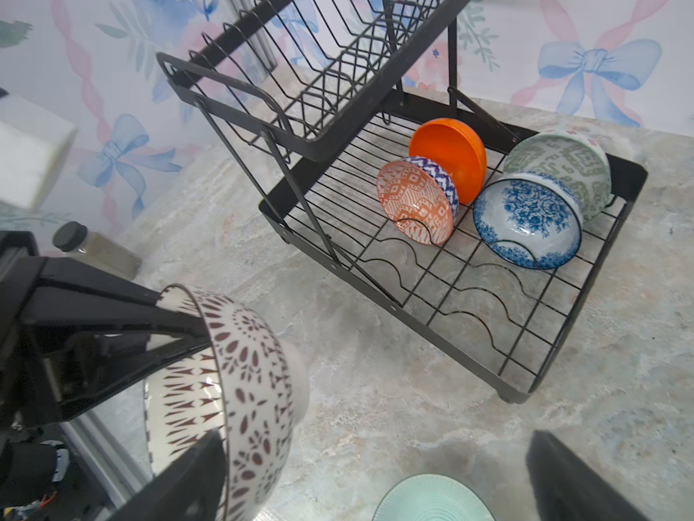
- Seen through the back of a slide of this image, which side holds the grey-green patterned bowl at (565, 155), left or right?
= left
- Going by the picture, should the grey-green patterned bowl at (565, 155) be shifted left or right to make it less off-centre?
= left
